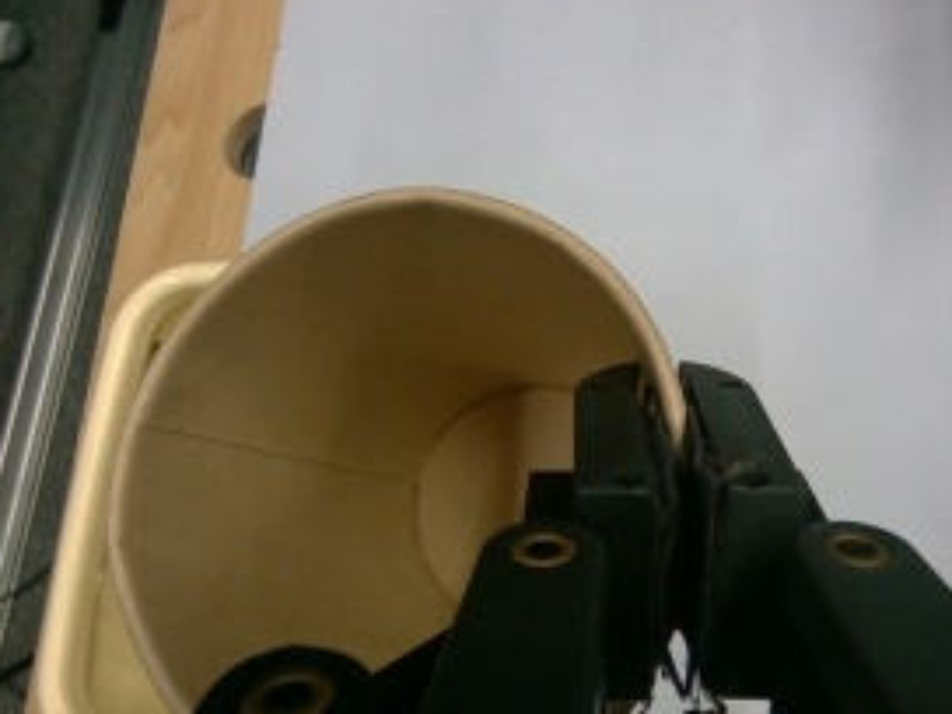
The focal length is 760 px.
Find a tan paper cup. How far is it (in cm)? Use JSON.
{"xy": [355, 407], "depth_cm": 16.7}
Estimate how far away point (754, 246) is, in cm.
37.6
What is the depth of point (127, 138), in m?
1.250
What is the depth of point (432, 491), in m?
0.191
